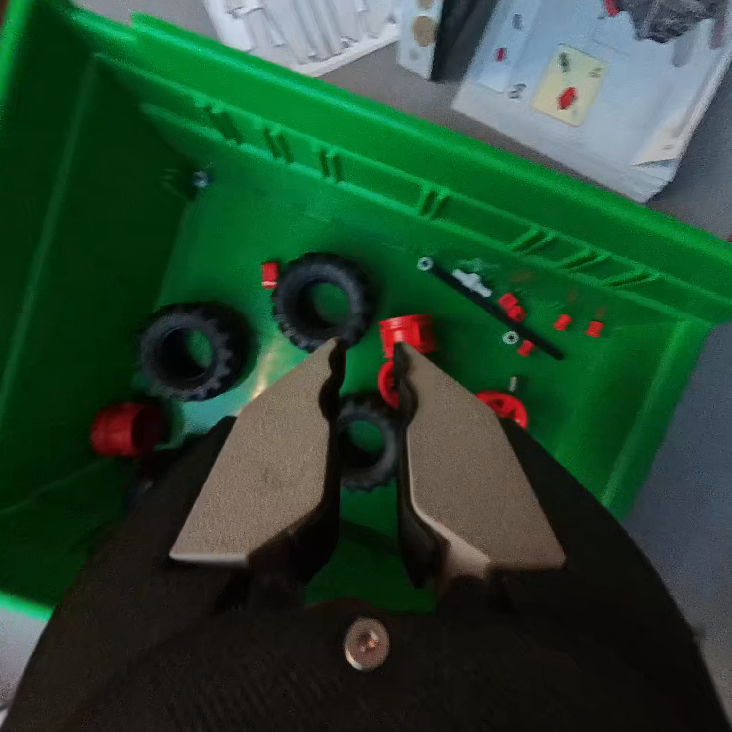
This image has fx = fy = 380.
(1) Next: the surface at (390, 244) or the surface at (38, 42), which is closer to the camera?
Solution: The surface at (38, 42) is closer to the camera.
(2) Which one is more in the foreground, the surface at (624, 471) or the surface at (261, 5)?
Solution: The surface at (624, 471) is nearer.
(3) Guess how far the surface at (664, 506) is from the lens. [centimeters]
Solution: It's roughly 23.9 centimeters from the lens.
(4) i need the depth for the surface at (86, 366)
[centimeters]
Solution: The surface at (86, 366) sits about 19.4 centimeters away.
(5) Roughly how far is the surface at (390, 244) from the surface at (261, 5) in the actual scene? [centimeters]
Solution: Best guess: 14.8 centimeters.
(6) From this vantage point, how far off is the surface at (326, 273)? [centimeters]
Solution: Close to 20.3 centimeters.
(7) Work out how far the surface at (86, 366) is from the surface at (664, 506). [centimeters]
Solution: The distance is about 34.9 centimeters.
